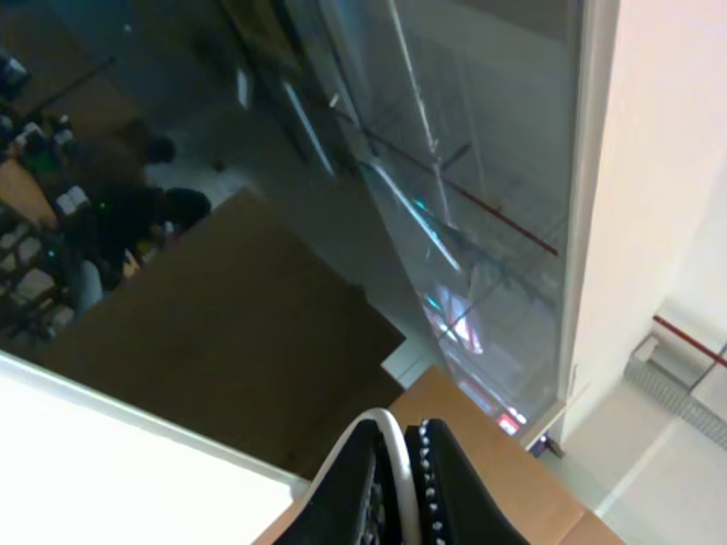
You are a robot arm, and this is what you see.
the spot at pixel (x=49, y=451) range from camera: 22.3 inches
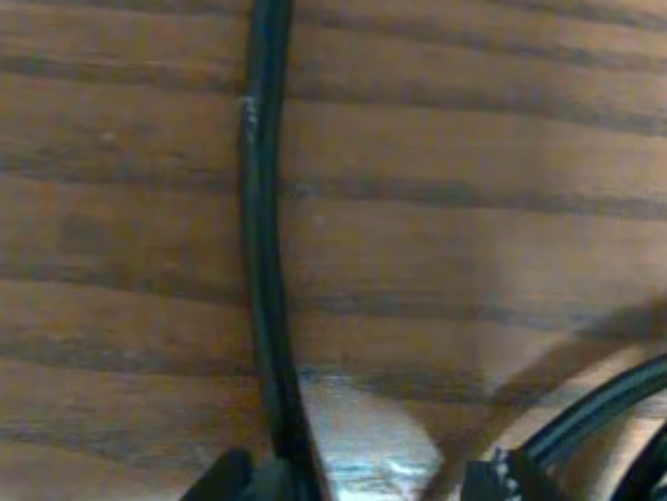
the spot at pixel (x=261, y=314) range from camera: 3.9 inches
